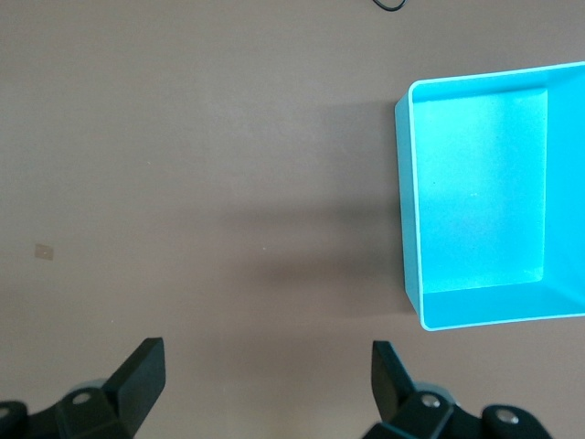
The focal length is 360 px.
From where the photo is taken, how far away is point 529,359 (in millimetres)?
587

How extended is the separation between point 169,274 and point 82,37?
1.223 feet

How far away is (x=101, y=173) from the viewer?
0.54m

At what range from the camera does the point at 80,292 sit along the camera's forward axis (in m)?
0.57

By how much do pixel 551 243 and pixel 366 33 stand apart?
1.378 ft

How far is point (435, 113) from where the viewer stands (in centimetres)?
51.8

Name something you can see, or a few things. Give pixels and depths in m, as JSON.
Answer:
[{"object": "box", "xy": [494, 207], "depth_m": 0.541}]

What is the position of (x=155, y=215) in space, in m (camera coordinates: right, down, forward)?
(-0.217, -0.009, 0.550)

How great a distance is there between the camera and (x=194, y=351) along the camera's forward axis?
590 millimetres

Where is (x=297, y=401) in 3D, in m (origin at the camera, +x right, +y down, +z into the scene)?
(0.005, 0.309, 0.605)

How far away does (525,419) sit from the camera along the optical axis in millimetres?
94

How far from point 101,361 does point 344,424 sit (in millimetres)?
431

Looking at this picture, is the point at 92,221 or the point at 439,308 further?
the point at 92,221

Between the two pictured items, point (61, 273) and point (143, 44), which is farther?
point (61, 273)

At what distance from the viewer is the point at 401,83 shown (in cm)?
51.3

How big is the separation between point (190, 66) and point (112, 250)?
30.9cm

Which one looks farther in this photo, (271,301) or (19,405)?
(271,301)

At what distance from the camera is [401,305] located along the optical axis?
1.878 ft
